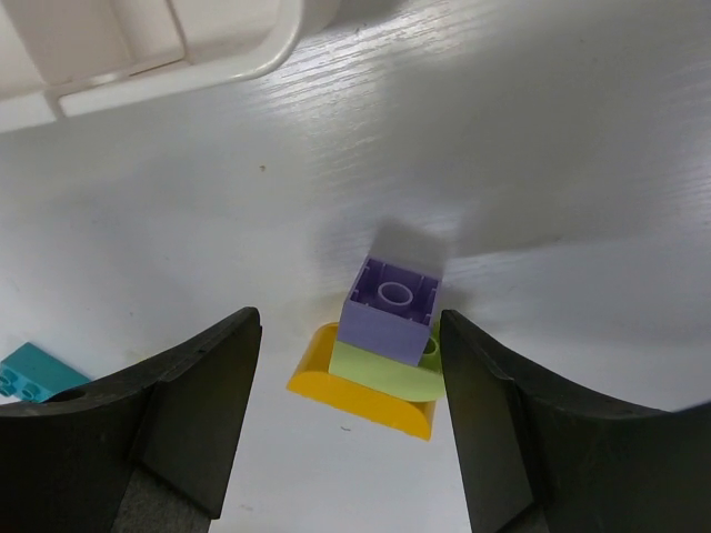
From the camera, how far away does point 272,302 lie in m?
0.203

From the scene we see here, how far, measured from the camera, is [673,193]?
13.4cm

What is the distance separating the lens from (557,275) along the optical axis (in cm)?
15.9

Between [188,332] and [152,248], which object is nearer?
[152,248]

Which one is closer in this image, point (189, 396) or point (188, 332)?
point (189, 396)

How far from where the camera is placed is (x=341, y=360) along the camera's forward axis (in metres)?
0.165

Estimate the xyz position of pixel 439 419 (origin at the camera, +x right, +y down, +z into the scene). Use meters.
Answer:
(0.036, 0.077, 0.215)

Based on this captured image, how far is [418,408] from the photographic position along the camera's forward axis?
17.0cm

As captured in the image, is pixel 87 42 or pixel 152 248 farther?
pixel 152 248

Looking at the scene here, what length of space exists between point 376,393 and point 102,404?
0.115 meters

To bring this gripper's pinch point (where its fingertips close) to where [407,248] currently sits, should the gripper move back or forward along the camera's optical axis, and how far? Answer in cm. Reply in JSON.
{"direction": "forward", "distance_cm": 2.0}

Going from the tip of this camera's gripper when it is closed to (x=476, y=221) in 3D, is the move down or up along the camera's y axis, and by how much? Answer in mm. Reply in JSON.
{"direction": "up", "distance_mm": 34}

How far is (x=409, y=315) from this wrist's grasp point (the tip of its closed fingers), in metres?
0.024

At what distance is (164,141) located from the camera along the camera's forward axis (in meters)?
0.173

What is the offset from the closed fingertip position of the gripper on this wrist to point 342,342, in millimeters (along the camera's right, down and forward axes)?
(-2, 10, 11)

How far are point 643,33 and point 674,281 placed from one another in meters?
0.081

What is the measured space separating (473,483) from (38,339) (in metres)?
0.290

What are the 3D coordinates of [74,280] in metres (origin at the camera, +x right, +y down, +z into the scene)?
(-0.157, 0.009, 0.233)

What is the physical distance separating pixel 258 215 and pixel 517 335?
0.382 feet

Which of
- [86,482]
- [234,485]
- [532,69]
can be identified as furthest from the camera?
[234,485]

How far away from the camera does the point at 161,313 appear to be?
0.228 m

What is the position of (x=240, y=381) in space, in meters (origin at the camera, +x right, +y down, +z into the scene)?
(-0.037, 0.035, 0.129)

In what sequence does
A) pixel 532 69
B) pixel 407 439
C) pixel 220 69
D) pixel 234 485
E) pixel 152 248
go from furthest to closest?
1. pixel 234 485
2. pixel 407 439
3. pixel 152 248
4. pixel 532 69
5. pixel 220 69

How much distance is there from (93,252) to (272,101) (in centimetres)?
13.3

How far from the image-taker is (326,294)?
0.192 meters

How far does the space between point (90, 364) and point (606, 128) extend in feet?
0.996

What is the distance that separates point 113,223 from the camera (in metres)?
0.203
